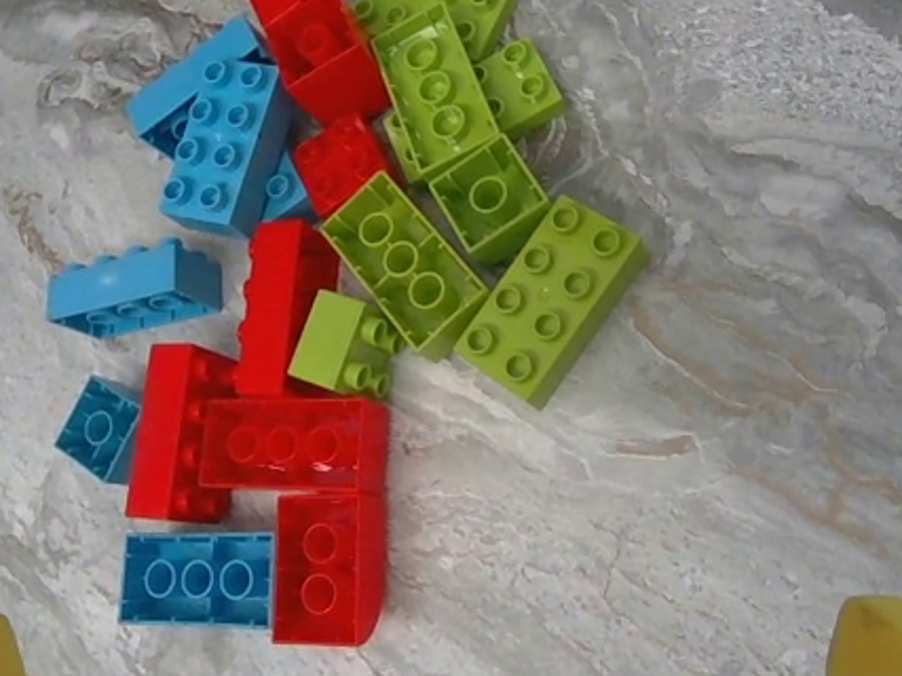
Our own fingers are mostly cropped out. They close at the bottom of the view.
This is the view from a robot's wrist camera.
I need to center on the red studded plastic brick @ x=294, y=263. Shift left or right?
Left.
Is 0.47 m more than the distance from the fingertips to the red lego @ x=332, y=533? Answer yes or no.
Yes.
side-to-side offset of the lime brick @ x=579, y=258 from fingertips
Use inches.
Right by 2.0 in.
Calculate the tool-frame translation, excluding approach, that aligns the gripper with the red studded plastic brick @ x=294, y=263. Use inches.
Left by 1.7 in / down by 1.2 in.
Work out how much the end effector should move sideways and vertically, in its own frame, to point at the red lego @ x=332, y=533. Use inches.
Left by 1.1 in / down by 4.2 in.
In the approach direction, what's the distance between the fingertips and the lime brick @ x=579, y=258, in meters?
0.181 m.
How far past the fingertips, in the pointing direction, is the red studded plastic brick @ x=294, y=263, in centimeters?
20.6 cm.
